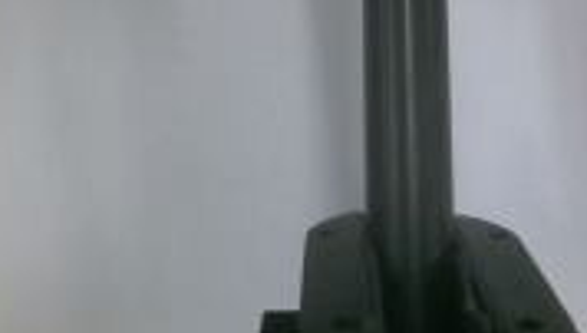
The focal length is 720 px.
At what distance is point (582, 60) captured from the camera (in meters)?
0.162

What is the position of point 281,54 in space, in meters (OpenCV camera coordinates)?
(-0.002, -0.027, 0.176)

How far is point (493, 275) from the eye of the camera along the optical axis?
0.260 feet

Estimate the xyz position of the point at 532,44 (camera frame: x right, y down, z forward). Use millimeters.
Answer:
(56, -28, 165)

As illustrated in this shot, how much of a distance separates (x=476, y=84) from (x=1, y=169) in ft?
0.384

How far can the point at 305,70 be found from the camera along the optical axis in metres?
0.174

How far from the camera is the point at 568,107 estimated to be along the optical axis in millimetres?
160

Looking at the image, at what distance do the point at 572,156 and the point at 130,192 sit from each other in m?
0.103

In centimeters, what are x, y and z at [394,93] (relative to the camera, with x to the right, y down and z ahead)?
(1.2, -0.8, 8.3)

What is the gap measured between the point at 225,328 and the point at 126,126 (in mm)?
55

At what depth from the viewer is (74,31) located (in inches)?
7.43

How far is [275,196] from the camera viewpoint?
16.8 centimetres

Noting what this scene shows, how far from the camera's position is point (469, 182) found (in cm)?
16.0

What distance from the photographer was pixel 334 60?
0.569 feet

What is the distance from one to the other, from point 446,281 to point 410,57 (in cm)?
2.7

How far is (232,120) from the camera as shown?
17.4 cm
